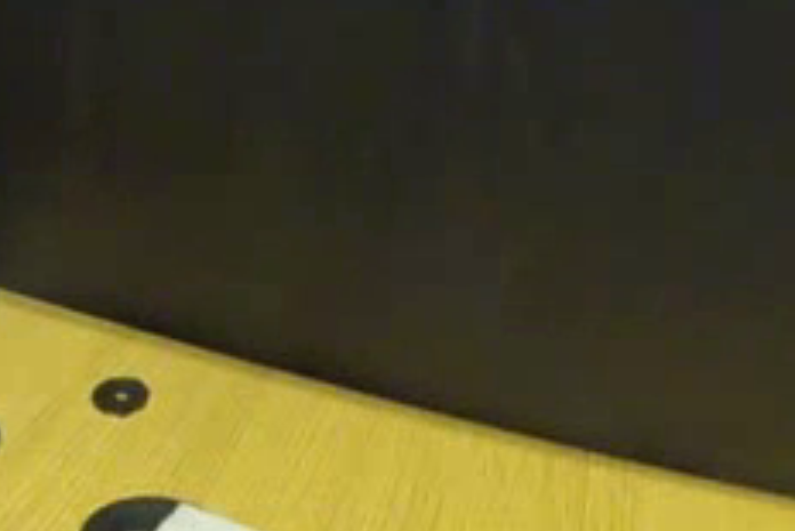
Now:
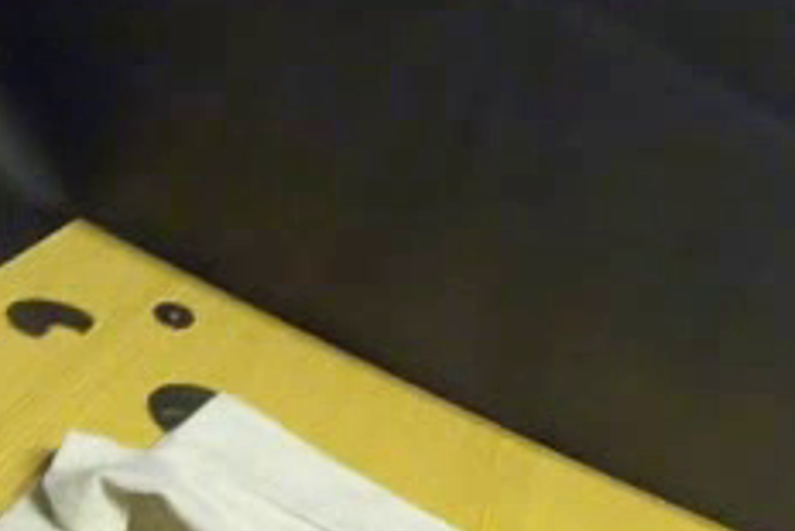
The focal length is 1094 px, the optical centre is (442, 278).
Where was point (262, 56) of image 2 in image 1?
[121, 28]
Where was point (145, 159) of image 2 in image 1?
[38, 192]
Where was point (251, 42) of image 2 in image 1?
[100, 13]
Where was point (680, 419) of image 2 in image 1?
out of view
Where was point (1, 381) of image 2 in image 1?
out of view
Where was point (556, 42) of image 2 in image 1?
out of view
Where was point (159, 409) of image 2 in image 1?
out of view
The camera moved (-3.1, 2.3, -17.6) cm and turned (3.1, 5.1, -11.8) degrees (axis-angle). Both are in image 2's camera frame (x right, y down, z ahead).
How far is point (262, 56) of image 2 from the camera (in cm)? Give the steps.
In image 1: (121, 28)
Lens distortion: too large to triangulate
Estimated depth ~ 52.4 cm
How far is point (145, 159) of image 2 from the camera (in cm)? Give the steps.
In image 1: (38, 192)
Lens distortion: too large to triangulate
Estimated depth ~ 58.7 cm
